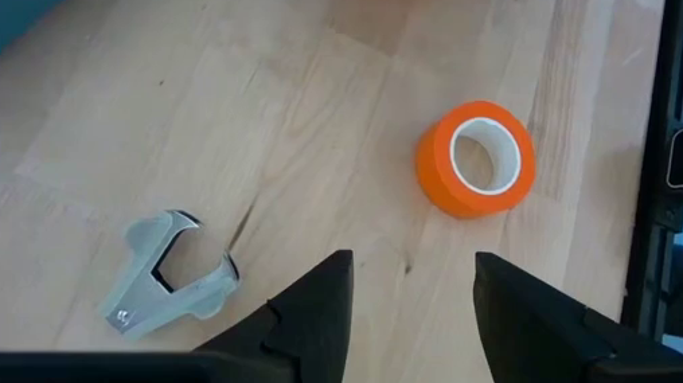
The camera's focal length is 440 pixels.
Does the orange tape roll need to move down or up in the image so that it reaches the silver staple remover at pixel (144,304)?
down

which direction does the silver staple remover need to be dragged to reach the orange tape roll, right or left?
right

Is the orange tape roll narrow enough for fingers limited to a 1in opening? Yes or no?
no

